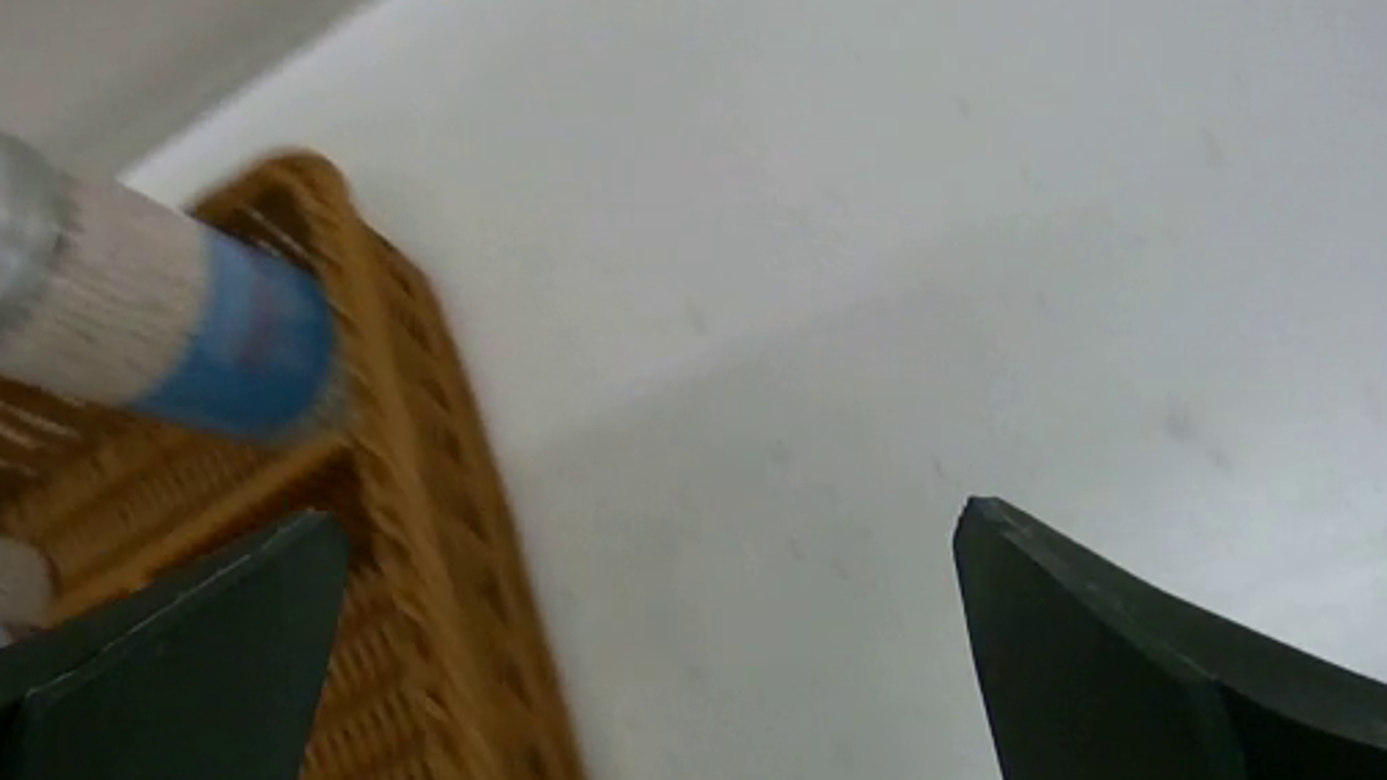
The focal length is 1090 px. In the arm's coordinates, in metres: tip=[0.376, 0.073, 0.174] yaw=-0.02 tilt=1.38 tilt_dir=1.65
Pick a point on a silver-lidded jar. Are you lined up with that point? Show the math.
Silver-lidded jar: pixel (83, 289)
Going straight down, the gripper lands at: (942, 715)
Error right in the picture ≈ -0.166 m
Error up in the picture ≈ 0.096 m
Picture right, in the arm's axes = (cos(yaw), sin(yaw)) = (cos(-0.02), sin(-0.02)) = (1.000, -0.020)
Picture up, in the arm's axes = (-sin(yaw), cos(yaw)) = (0.020, 1.000)
Move = error right × picture right + error up × picture up = -0.166 × (1.000, -0.020) + 0.096 × (0.020, 1.000) = (-0.164, 0.099) m
Goal = tip + move = (0.376, 0.073) + (-0.164, 0.099) = (0.212, 0.172) m
Length of the move = √((-0.164)² + 0.099²) = 0.192 m
Lined up (within 0.02 m)? 0.192 ≥ 0.02, so no
